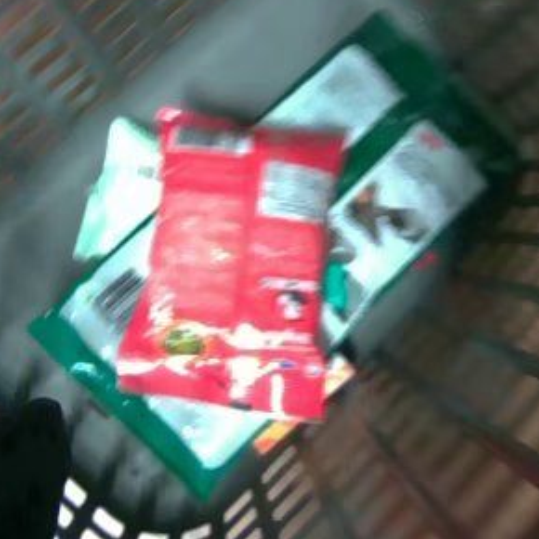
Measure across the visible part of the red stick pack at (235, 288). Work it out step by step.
Real span ≈ 15.2 cm
Edge pixels: (217, 402), (261, 128)
Span in pixels = sqrt((261 - 217)^2 + (402 - 128)^2) = 278 px
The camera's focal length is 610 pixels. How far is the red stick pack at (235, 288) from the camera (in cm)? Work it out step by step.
Distance from the camera = focal length * real span / span in pixels = 610 * 15.2 / 278 = 33.4 cm
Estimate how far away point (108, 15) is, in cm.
28.6
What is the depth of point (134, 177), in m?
0.366
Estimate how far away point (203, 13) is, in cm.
36.9
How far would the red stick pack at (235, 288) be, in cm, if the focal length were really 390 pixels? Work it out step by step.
Distance from the camera = focal length * real span / span in pixels = 390 * 15.2 / 278 = 21.3 cm
